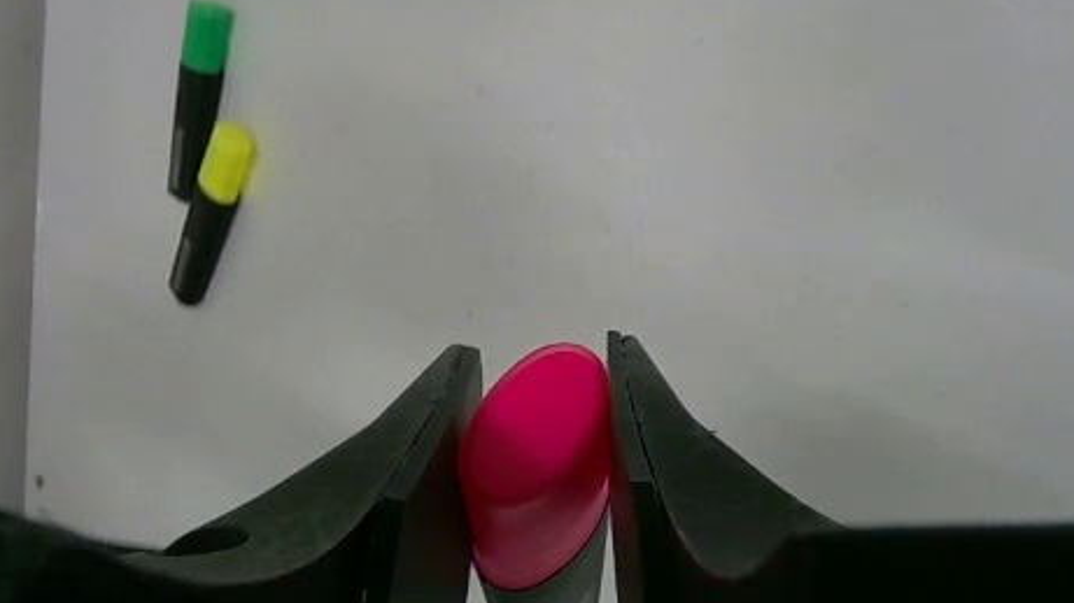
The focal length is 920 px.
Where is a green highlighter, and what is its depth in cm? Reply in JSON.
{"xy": [208, 17], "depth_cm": 45.3}
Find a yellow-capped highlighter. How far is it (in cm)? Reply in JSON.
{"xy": [229, 161], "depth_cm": 44.2}
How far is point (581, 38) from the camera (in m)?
0.31
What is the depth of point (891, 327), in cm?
24.2
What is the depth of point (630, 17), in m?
0.30
